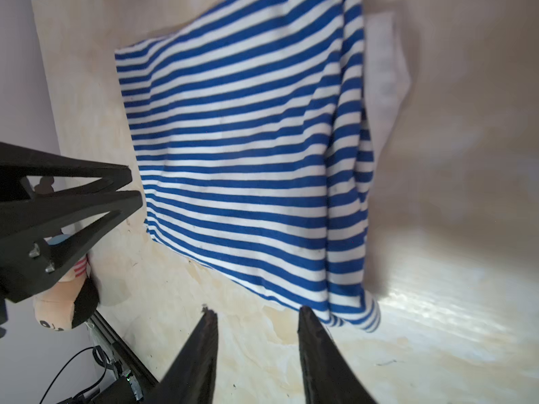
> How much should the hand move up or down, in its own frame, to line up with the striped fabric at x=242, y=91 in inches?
up 2.9
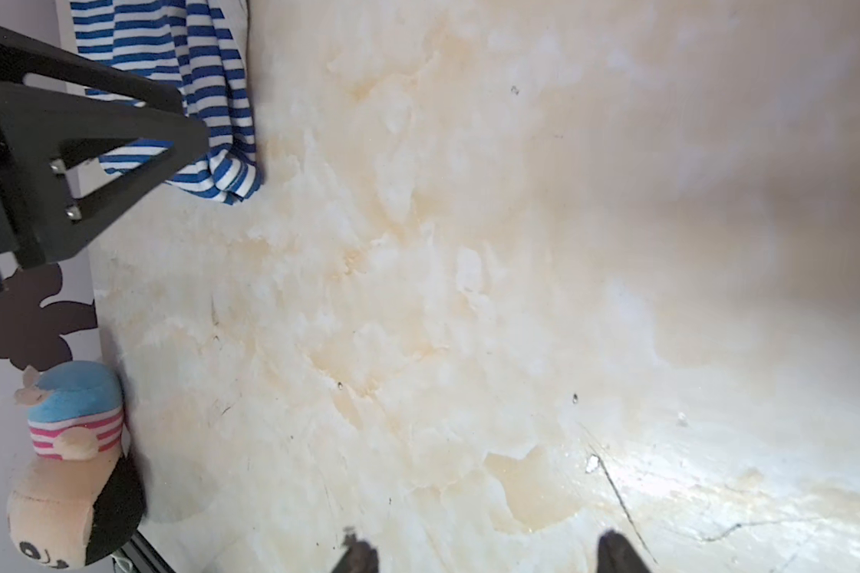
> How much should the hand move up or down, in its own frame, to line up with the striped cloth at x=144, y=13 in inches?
up 3.0
